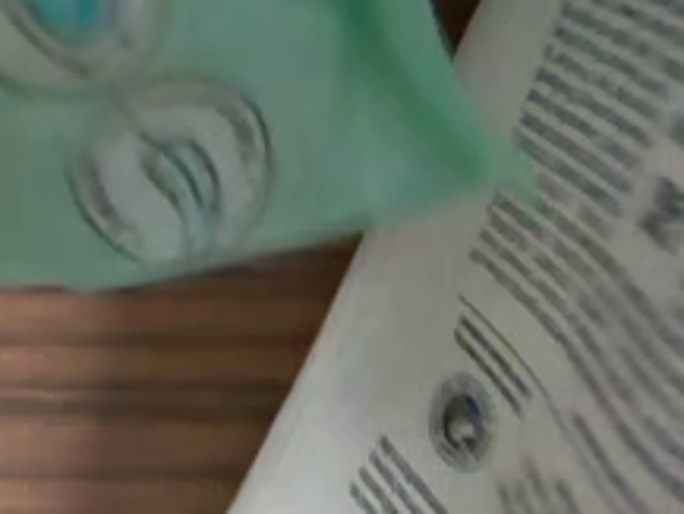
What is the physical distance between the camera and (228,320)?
122 mm

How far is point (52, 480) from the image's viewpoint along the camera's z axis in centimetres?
13.0

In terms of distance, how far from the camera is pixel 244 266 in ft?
0.391

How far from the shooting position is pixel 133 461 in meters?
0.131

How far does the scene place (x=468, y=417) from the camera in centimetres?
10.0

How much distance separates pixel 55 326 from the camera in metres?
0.119

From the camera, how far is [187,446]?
131 millimetres

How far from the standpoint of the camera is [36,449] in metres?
0.128

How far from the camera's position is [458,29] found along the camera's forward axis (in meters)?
0.110
